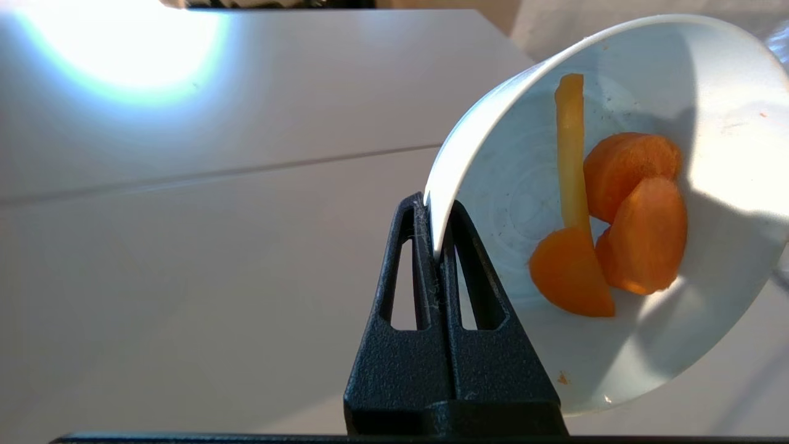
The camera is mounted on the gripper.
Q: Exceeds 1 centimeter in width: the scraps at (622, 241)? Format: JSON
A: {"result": true}
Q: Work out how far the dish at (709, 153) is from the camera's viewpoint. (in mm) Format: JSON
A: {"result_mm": 162}
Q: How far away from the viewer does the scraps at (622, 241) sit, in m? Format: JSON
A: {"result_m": 0.167}
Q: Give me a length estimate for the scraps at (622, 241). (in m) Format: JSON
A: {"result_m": 0.050}
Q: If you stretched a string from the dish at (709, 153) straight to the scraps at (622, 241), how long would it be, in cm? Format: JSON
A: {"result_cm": 5.0}
